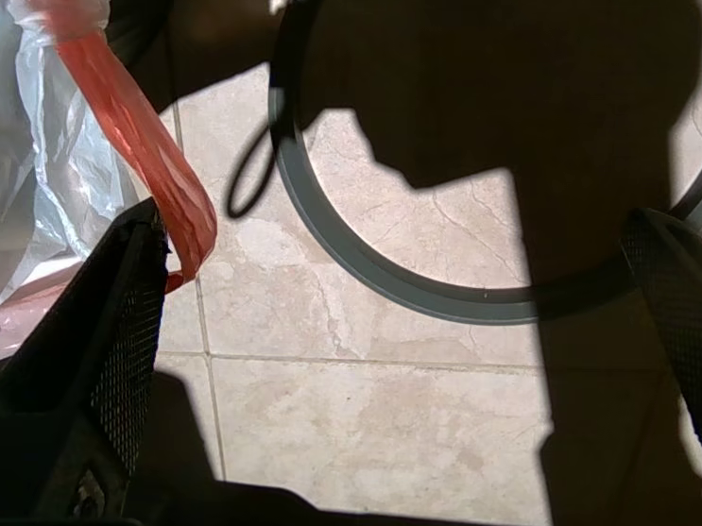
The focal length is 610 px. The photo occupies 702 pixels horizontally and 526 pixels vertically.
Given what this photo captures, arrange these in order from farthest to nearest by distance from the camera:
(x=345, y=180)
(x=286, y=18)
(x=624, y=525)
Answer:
(x=624, y=525)
(x=345, y=180)
(x=286, y=18)

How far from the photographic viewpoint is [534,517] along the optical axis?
1.567 feet

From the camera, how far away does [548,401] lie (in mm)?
423

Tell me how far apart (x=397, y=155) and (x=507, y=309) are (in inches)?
4.65

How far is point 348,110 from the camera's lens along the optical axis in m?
0.329

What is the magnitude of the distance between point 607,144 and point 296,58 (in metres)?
0.175

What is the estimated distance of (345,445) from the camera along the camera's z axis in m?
0.452

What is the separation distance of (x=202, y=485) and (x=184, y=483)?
0.014 meters

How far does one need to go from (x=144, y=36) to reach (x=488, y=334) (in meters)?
0.271

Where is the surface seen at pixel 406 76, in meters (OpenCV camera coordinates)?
(0.029, -0.099, 0.317)

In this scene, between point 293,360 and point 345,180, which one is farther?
point 293,360

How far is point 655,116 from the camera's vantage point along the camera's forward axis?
1.054 feet

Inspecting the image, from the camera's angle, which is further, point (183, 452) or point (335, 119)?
point (183, 452)

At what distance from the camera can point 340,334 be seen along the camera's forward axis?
406mm

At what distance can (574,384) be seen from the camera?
16.28 inches

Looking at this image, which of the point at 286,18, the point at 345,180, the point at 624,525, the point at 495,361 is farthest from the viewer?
the point at 624,525

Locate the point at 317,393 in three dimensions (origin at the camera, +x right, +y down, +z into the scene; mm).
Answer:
(-23, 92, 431)

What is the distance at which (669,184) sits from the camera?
34.0 cm

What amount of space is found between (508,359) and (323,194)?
6.65 inches

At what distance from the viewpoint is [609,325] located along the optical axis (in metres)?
0.389

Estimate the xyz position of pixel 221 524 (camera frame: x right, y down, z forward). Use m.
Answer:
(-0.105, 0.212, 0.498)

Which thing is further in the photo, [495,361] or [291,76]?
[495,361]
